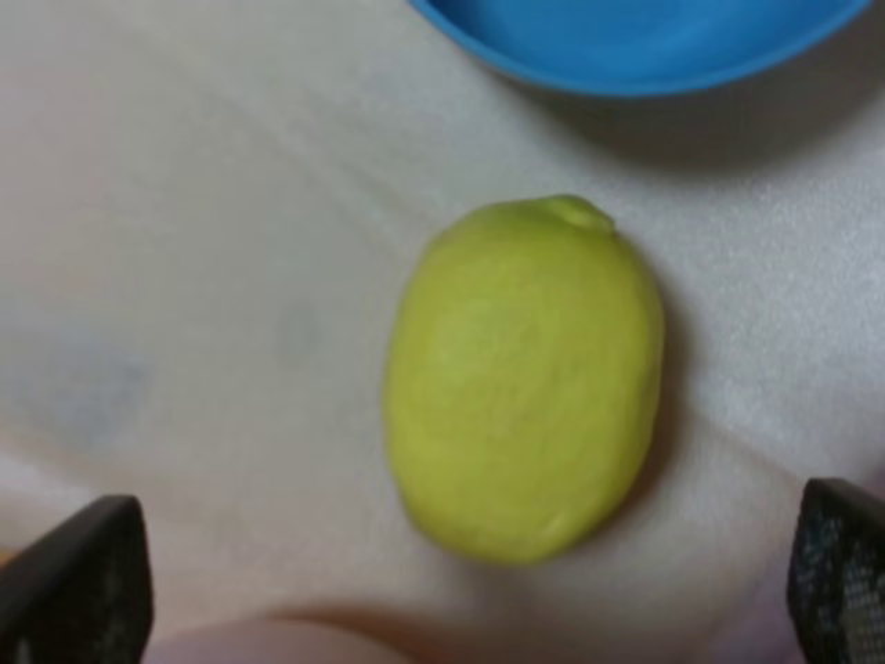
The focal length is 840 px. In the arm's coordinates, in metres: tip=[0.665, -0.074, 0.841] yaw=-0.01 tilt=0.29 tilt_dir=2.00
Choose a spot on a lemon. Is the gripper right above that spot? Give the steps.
Lemon: pixel (523, 376)
Going straight down, the gripper lands at: (477, 464)
Offset right in the picture ≈ 0.008 m
Offset up in the picture ≈ 0.017 m
Picture right, in the arm's axes = (cos(yaw), sin(yaw)) = (cos(-0.01), sin(-0.01)) = (1.000, -0.010)
Picture up, in the arm's axes = (-sin(yaw), cos(yaw)) = (0.010, 1.000)
Move = offset right × picture right + offset up × picture up = 0.008 × (1.000, -0.010) + 0.017 × (0.010, 1.000) = (0.008, 0.017) m
Goal = tip + move = (0.665, -0.074) + (0.008, 0.017) = (0.673, -0.057) m
Distance to move = √(0.008² + 0.017²) = 0.019 m
Lined up (within 0.02 m)? 0.019 < 0.02, so yes
